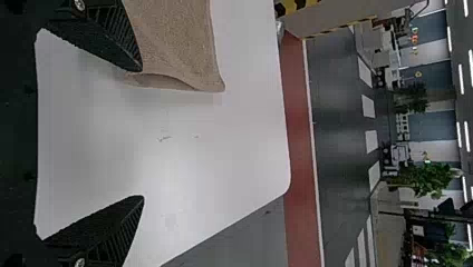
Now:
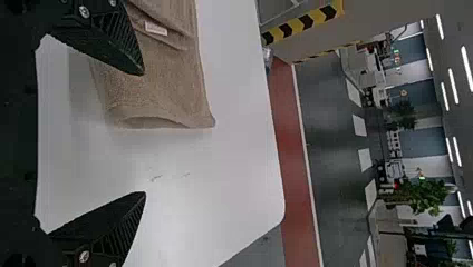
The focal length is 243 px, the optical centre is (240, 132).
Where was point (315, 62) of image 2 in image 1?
[327, 39]
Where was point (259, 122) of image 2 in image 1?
[268, 92]
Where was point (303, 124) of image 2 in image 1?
[311, 102]
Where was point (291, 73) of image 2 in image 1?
[302, 49]
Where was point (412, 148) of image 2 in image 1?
[420, 132]
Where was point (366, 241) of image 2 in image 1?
[365, 220]
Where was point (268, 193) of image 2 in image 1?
[274, 163]
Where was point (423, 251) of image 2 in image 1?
[421, 232]
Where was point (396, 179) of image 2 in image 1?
[401, 162]
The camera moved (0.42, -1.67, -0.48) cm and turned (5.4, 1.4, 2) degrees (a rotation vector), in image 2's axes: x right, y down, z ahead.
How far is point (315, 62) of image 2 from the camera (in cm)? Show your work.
Same point in image 1: (327, 39)
Lens distortion: small
Corrected for the turn = (327, 39) rotated by (-5.4, -1.4, -2) degrees = (315, 62)
Parallax in x = 315 - 315 = 0 px, too small to triangulate
Depth ≈ 409.5 cm
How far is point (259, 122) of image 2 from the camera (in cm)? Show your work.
Same point in image 1: (268, 92)
Lens distortion: small
Corrected for the turn = (268, 92) rotated by (-5.4, -1.4, -2) degrees = (261, 114)
Parallax in y = 114 - 122 = -8 px, too small to triangulate
Depth ≈ 50.1 cm
